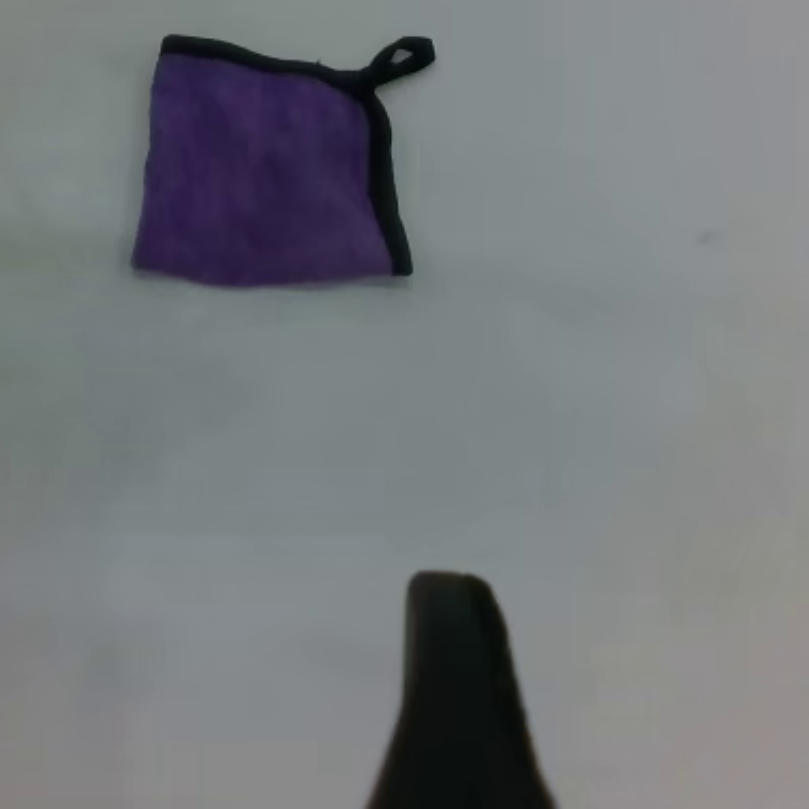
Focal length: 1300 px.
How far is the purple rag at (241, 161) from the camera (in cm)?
56.9
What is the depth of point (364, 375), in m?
0.524
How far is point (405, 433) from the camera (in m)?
0.511
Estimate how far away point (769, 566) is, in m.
0.485
